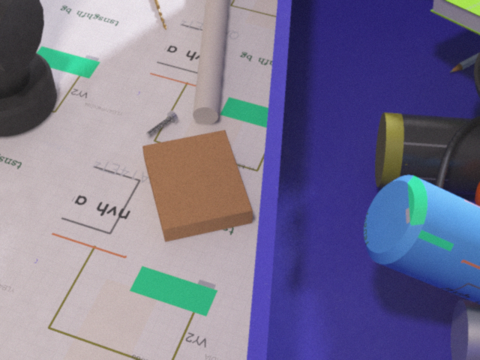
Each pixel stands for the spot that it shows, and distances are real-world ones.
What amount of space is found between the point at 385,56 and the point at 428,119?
163 mm

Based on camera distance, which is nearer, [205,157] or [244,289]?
[244,289]

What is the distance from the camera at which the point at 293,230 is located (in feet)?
2.313

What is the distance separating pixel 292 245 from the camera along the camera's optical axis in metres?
0.695

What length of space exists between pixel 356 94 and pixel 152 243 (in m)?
0.265

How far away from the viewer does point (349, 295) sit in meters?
0.666

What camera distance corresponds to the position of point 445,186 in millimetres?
698

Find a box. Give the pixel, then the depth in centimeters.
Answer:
(196,185), 71.2 centimeters

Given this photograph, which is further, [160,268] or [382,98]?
[382,98]

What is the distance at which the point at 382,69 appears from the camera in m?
0.830

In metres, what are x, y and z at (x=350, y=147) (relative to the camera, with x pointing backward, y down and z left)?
(-0.764, -0.031, -0.106)

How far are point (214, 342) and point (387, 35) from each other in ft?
1.323

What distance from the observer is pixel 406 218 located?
1.726 feet

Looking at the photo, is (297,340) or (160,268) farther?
(160,268)

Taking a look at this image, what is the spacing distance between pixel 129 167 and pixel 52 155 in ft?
0.246

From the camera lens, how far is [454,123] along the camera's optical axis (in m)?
0.695

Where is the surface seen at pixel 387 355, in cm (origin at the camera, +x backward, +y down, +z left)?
(-63.3, 13.9, -11.7)

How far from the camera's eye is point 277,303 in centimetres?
66.0
